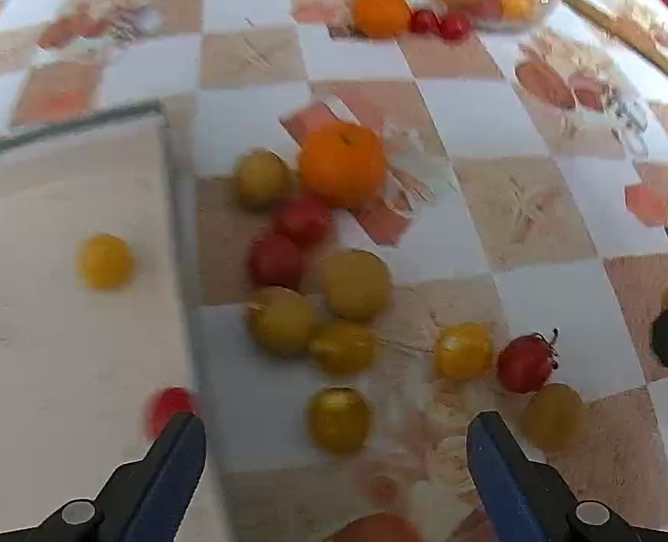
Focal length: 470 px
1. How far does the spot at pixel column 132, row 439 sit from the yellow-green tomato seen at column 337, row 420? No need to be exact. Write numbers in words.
seven centimetres
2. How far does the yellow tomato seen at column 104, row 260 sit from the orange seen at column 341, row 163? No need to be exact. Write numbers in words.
ten centimetres
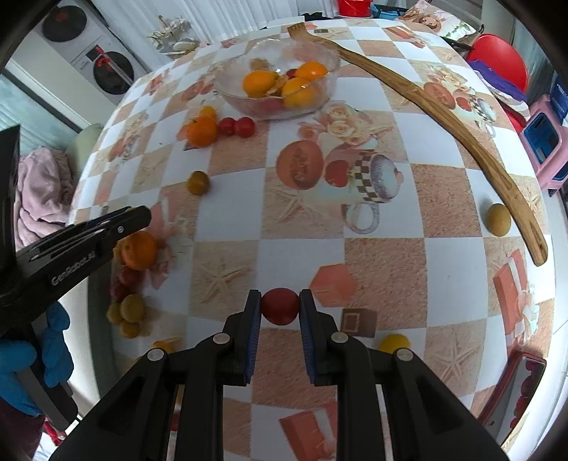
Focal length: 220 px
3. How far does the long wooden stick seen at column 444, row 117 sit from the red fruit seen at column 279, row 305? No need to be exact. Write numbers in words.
twenty-three centimetres
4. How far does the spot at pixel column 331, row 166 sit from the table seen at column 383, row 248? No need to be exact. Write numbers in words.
eight centimetres
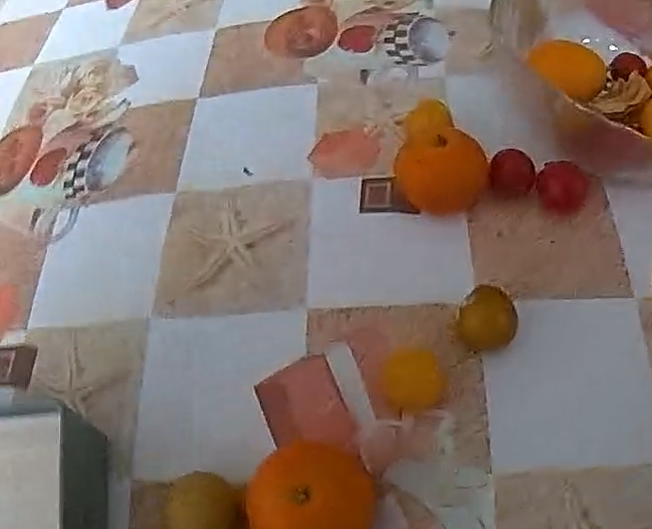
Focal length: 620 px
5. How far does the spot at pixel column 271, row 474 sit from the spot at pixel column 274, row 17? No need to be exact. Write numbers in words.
twenty-seven centimetres
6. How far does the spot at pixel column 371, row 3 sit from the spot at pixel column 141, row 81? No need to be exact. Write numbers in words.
fourteen centimetres
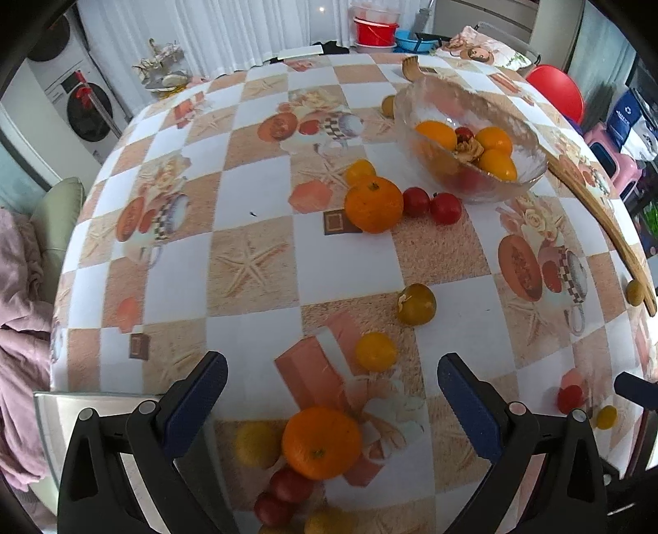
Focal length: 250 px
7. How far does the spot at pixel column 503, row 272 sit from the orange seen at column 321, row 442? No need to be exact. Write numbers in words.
fifteen centimetres
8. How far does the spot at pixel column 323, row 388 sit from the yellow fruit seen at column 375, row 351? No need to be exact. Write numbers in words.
four centimetres
